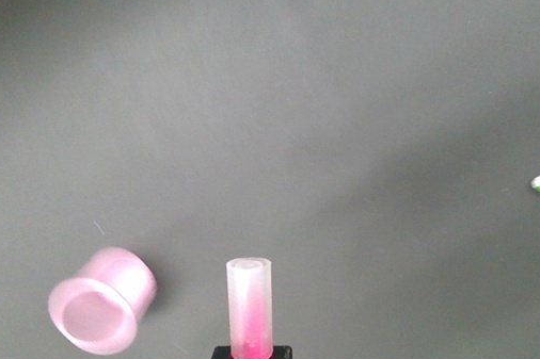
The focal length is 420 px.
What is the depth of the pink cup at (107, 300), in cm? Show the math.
Physical size ≈ 12.5 cm
Opposite edges: (69, 339), (144, 264)
Size in pixels = √((144 − 69)² + (339 − 264)²) = 106 px
Depth = focal length × physical size / size in pixels = 420 × 12.5 / 106 = 49.5 cm
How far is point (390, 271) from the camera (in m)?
0.555
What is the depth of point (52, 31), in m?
0.456
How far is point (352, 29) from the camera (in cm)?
45.5
